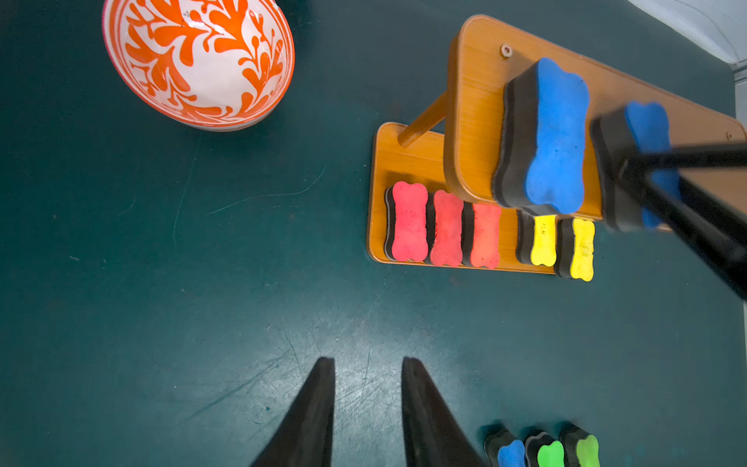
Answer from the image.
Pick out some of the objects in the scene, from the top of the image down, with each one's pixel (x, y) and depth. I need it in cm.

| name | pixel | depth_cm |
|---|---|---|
| orange white bowl | [220, 65] | 21.8 |
| red sponge | [444, 209] | 25.8 |
| red sponge | [481, 222] | 26.5 |
| yellow sponge | [536, 237] | 29.0 |
| red sponge | [406, 240] | 24.4 |
| yellow sponge | [575, 244] | 30.5 |
| green sponge | [581, 447] | 30.5 |

